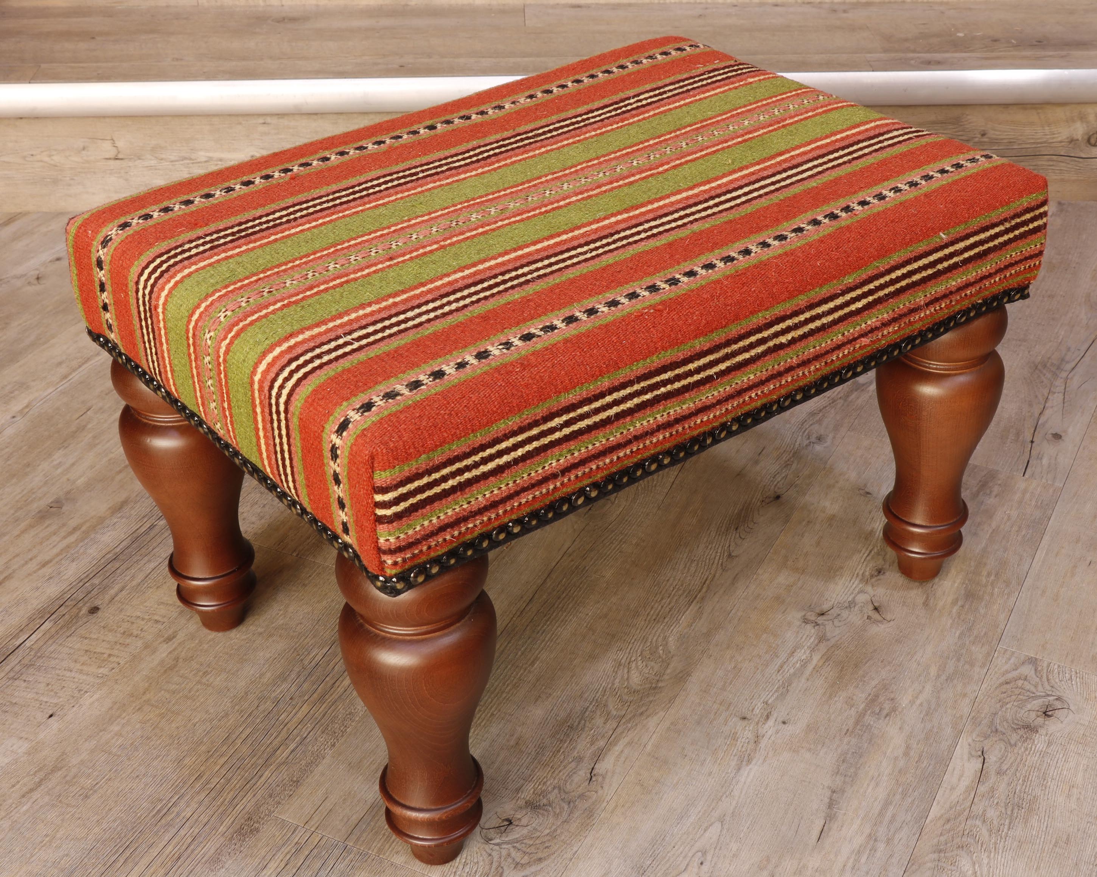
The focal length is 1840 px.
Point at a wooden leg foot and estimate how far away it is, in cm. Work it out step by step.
Pixel: (423, 696)
Opposite edges: (415, 589), (439, 863)
Size in pixels = sqrt((439 - 415)^2 + (863 - 589)^2) = 275 px
True size ≈ 18.5 cm
Distance from the camera = focal length * true size / size in pixels = 1840 * 18.5 / 275 = 123.8 cm
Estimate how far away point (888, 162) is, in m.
1.401
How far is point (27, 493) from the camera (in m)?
1.738
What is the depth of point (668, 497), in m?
1.715
